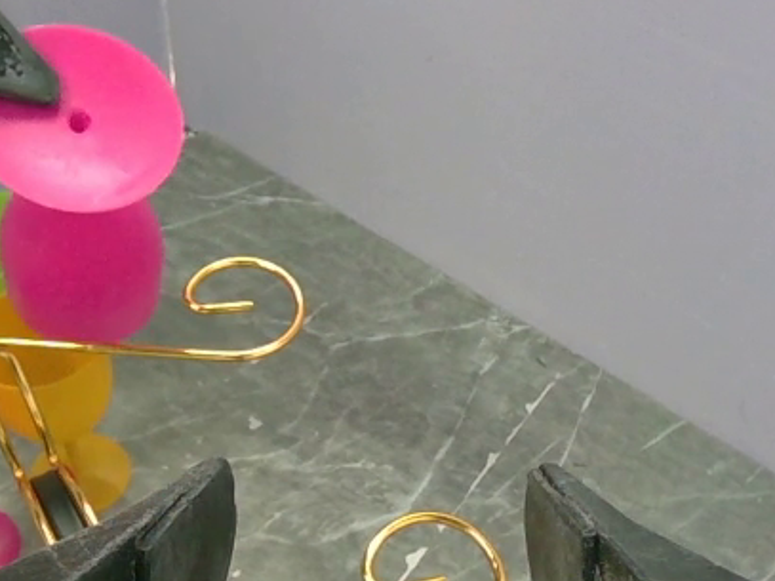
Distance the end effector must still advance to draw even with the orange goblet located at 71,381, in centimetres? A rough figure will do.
21 centimetres.
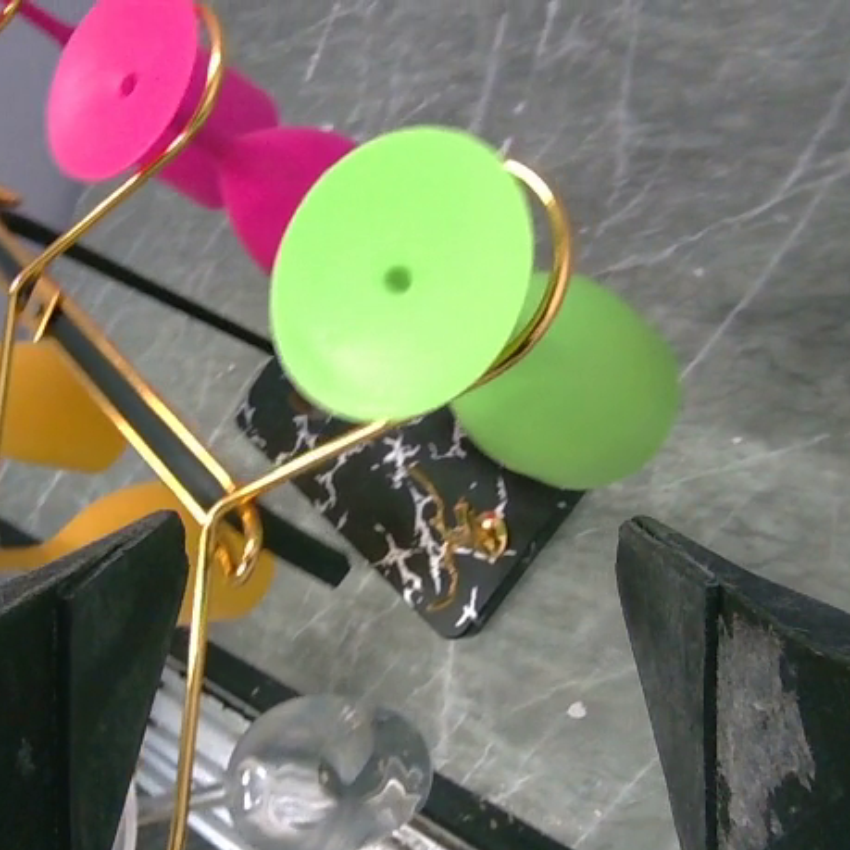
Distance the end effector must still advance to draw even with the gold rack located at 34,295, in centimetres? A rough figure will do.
14 centimetres.
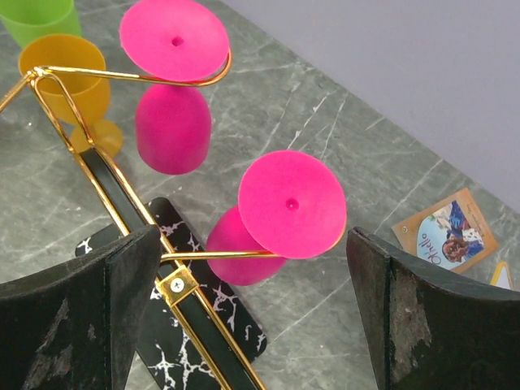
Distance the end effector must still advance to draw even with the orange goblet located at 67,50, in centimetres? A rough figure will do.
28 centimetres.
